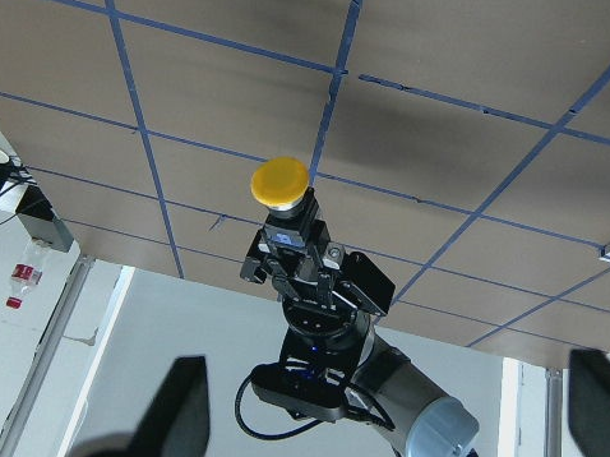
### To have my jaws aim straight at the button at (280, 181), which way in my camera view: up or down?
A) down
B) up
B

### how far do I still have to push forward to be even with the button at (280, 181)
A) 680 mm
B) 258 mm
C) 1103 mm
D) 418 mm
B

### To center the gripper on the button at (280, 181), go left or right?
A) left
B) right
A

